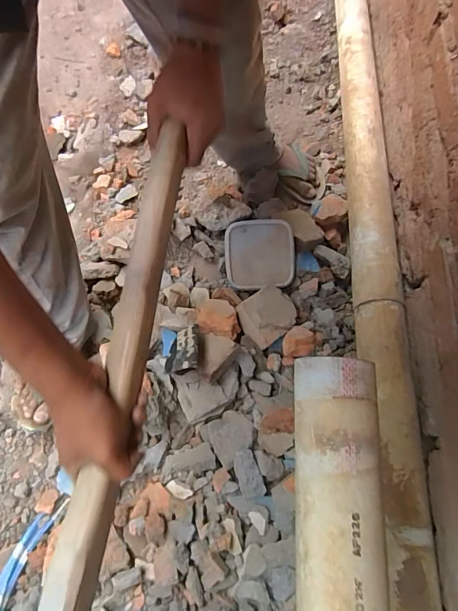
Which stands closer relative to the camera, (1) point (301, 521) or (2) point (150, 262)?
(1) point (301, 521)

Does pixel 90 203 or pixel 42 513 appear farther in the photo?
pixel 90 203

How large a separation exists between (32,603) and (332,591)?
60.9 centimetres

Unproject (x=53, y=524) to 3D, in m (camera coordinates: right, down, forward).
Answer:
(-0.327, 0.407, 0.710)

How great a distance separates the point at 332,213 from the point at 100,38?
1.146 meters

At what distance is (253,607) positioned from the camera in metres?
0.613

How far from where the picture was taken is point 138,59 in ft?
3.978

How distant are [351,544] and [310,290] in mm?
627

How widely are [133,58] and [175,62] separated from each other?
0.980 meters

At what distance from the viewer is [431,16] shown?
0.652 m

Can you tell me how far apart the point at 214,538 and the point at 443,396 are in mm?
442

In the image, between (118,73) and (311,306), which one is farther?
(118,73)

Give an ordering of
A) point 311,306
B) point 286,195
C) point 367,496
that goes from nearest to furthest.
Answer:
point 367,496, point 311,306, point 286,195

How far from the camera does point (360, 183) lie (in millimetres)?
737

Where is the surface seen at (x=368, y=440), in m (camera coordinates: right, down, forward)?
(0.122, 0.119, 0.348)

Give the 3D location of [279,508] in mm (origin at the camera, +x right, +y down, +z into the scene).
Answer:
(88, 361, 696)

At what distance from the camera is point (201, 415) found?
79.0 centimetres

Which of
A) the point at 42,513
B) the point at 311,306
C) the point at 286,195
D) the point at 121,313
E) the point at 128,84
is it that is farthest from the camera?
the point at 128,84

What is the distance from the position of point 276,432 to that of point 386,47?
0.829 metres

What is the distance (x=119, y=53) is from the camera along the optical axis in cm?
121.0

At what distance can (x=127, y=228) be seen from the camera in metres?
0.925

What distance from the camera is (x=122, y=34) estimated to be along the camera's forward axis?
1233mm

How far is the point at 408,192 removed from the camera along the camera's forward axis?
0.699 meters
